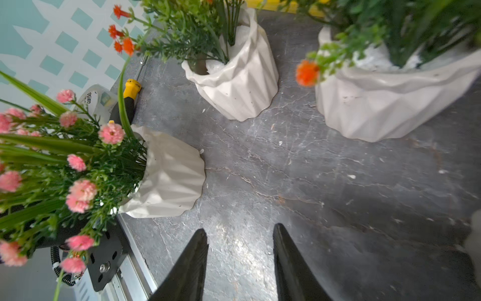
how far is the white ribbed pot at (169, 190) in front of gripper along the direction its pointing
Roughly 2.7 inches.
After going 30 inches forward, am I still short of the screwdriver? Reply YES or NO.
NO
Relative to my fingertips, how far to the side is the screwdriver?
Roughly 8.0 inches to the left.
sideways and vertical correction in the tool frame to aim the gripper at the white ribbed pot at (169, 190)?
Move the gripper 2.7 inches to the left and 1.0 inches down.
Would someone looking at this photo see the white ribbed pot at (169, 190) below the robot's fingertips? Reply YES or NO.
NO.
